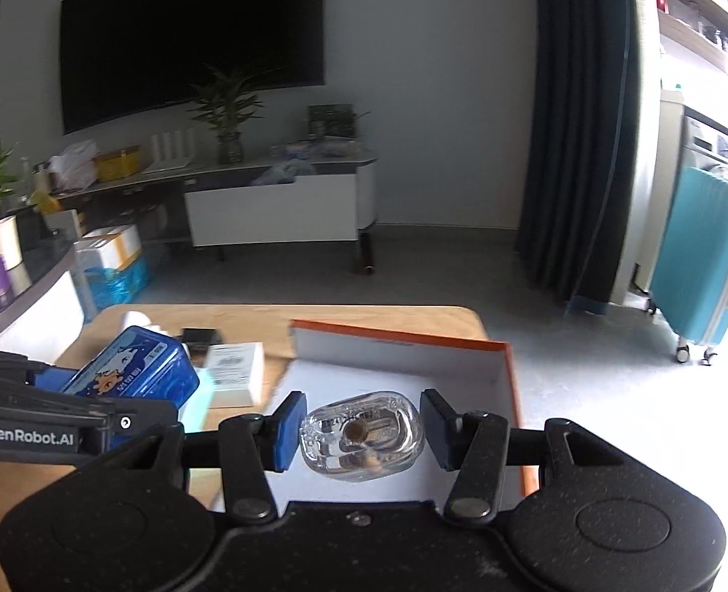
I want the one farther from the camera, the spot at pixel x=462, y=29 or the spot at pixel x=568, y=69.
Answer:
The spot at pixel x=462, y=29.
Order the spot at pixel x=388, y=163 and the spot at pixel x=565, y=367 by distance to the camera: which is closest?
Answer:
The spot at pixel x=565, y=367.
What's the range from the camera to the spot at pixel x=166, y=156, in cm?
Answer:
144 cm.
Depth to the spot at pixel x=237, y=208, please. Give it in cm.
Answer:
126 cm.
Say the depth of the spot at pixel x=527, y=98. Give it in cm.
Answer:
136 cm.
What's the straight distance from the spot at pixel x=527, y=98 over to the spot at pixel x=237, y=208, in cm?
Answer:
130 cm.
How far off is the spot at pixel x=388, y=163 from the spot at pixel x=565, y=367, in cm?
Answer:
109 cm.
